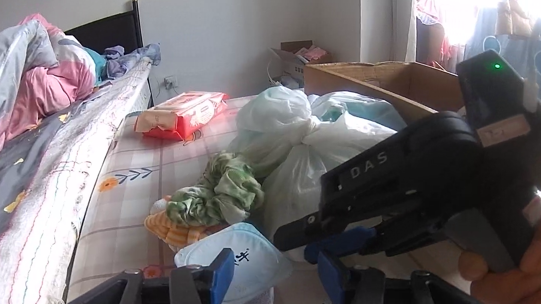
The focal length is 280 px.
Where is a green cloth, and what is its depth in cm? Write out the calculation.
Location: (228, 191)
Edge pixels: (189, 225), (250, 167)
Span in the image = √((250 - 189)² + (225 - 167)²) = 84 px
Actual span ≈ 7.3 cm
Depth = focal length × actual span / span in the image = 280 × 7.3 / 84 = 24.3 cm
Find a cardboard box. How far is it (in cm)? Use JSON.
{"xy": [419, 90], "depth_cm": 52.7}
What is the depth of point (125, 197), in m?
0.333
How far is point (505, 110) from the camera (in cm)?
10.5
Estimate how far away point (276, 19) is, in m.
1.798
